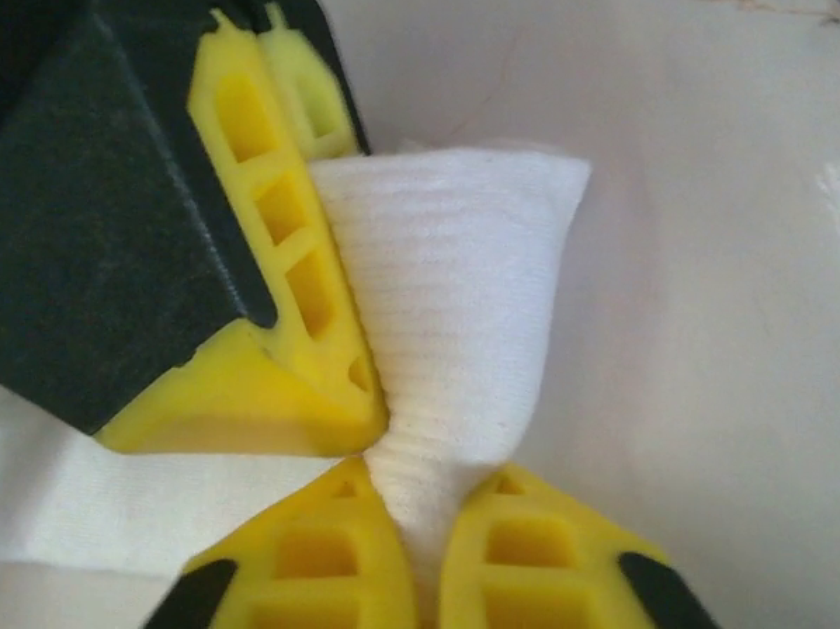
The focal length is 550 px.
Robot, how far up or down in your own frame do you need to shift to line up with the white sock seen at (x=454, y=271)? (Unit: cm) Digits only. Positive means up.
3.9
How much more must the gripper move forward for its fingers to be level with the white sock seen at (x=454, y=271)? (Unit: cm) Digits only.
0.6
I need to line up with the white sock seen at (x=454, y=271). How far sideways? (Unit: cm) Digits only. Use signs: + is left.
-0.4
